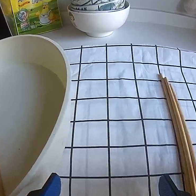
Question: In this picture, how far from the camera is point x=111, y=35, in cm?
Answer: 36.8 centimeters.

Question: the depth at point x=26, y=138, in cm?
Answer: The depth is 18.5 centimeters.

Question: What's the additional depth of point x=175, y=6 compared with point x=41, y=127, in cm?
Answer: Looks like 18.0 centimeters.

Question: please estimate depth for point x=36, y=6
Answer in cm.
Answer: I'd estimate 36.0 centimeters.

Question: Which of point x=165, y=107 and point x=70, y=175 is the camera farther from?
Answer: Point x=165, y=107, I'd say.

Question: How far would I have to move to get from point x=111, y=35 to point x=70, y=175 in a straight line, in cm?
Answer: Close to 31.3 centimeters.

